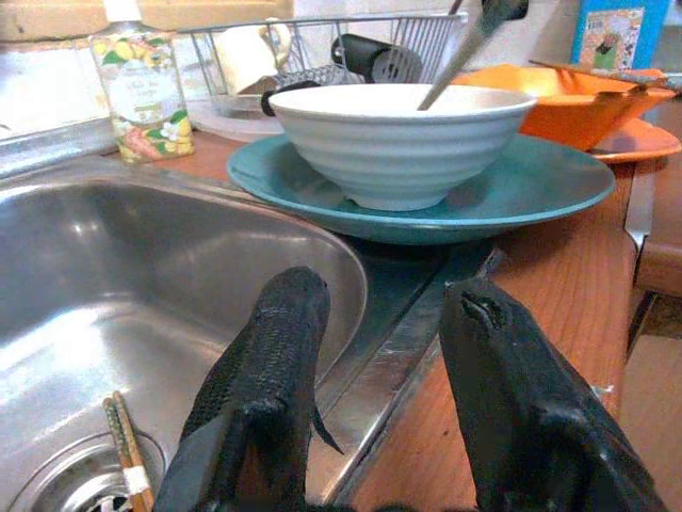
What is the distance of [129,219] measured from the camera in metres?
0.403

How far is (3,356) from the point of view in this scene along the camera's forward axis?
0.394m

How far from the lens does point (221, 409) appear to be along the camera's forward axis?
0.200 feet

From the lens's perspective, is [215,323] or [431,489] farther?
[215,323]

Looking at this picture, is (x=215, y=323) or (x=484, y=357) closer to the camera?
(x=484, y=357)

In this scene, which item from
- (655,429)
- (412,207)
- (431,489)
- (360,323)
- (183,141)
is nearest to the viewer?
(431,489)

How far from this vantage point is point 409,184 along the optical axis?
0.240m

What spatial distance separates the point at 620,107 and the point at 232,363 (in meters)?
0.362

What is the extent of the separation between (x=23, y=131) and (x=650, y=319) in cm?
60.7

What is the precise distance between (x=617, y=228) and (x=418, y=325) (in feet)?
0.549

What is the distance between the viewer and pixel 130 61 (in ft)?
1.341

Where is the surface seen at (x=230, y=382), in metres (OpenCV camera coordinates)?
(-0.017, 0.018, 0.064)

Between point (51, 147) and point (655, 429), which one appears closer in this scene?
point (655, 429)

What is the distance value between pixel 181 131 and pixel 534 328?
460mm

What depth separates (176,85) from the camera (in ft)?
1.445

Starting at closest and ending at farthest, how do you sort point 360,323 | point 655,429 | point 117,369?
point 360,323, point 655,429, point 117,369

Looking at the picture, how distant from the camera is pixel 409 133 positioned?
20.9 cm

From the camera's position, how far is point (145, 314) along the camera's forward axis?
0.444 m

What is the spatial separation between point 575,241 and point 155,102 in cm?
40.0

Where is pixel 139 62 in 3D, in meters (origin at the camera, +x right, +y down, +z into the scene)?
(-0.198, -0.188, 0.412)

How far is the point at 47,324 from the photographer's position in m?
0.420

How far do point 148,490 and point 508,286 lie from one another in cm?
28.1

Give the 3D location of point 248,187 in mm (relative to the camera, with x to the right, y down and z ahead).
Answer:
(-50, -37, 226)
